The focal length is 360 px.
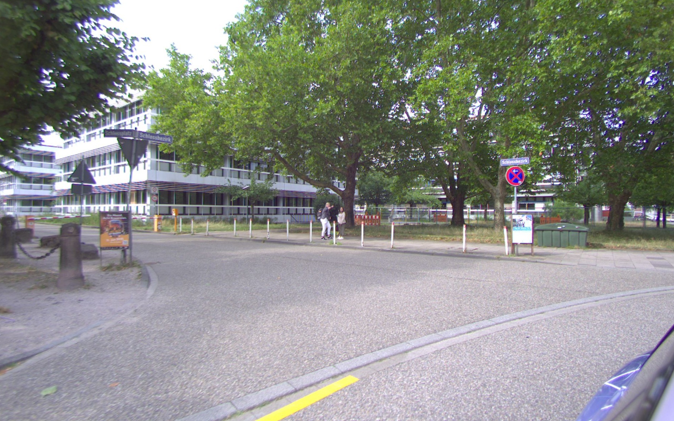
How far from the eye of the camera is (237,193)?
32.0 m

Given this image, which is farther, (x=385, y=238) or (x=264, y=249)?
(x=385, y=238)

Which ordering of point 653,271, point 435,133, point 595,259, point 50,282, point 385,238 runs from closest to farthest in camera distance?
point 50,282
point 653,271
point 595,259
point 385,238
point 435,133

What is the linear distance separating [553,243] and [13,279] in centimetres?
1591

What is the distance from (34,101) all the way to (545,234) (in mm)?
15745

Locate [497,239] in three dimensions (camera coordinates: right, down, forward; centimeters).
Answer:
(716, 127, 1601)

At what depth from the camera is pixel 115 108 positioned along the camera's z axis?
296 inches

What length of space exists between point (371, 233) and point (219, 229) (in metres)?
11.0

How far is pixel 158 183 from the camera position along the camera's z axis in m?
29.6

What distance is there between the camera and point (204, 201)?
3755cm

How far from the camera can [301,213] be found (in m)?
43.6

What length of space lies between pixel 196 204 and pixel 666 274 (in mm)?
31623

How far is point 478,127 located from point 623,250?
1633 cm

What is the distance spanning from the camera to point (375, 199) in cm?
5656

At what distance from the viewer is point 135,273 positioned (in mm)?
7671

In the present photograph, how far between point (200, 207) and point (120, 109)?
2775cm

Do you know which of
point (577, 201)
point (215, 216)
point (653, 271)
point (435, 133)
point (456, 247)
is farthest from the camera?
point (577, 201)

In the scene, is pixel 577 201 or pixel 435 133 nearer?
pixel 435 133

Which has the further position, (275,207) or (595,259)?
(275,207)

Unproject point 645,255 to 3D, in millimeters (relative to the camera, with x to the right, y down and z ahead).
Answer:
(9171, 1286, 10755)

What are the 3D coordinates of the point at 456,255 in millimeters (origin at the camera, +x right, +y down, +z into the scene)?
(3771, 1374, 11301)

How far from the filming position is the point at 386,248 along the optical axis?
12828mm

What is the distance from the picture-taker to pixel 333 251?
479 inches
